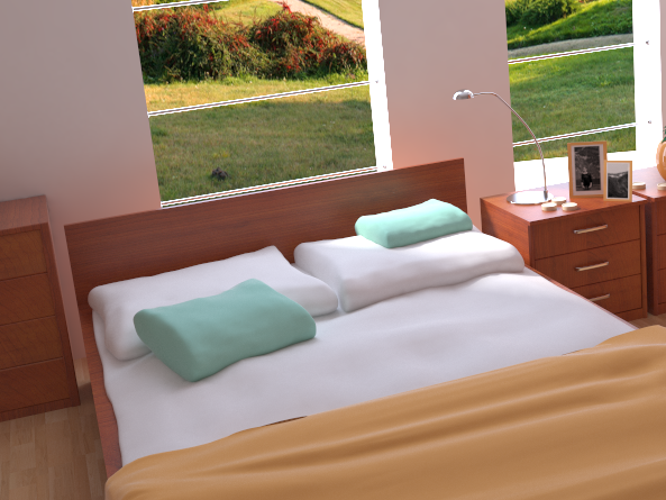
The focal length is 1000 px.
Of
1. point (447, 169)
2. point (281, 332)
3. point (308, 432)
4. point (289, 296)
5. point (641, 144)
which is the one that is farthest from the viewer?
point (641, 144)

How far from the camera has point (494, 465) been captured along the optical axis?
2.01 metres

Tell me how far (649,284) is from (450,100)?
1006 mm

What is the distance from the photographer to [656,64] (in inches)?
160

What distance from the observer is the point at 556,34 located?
5820 mm

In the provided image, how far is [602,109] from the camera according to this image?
19.5ft

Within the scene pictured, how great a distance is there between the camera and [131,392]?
2570 millimetres

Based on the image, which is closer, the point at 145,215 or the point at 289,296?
the point at 289,296

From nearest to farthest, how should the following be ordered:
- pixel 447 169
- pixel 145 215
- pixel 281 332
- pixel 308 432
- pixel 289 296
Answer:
1. pixel 308 432
2. pixel 281 332
3. pixel 289 296
4. pixel 145 215
5. pixel 447 169

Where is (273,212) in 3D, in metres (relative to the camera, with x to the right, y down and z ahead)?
(-0.21, -0.13, 3.45)

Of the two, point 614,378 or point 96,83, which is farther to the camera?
point 96,83

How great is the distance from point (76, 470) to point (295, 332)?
0.75m

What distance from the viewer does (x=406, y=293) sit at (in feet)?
9.96

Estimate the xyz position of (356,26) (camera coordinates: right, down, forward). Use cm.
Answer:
(14, -130, 572)

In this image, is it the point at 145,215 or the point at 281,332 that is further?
the point at 145,215

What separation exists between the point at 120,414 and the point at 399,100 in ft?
5.83

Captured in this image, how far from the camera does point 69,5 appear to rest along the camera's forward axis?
331 centimetres

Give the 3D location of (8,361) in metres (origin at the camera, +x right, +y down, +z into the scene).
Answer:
(-1.02, 0.35, 3.16)

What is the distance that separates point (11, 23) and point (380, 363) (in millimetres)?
1736

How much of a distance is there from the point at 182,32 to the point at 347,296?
300 centimetres

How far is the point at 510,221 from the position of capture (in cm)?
337

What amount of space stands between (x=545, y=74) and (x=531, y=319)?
135 inches

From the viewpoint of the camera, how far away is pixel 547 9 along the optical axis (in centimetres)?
578
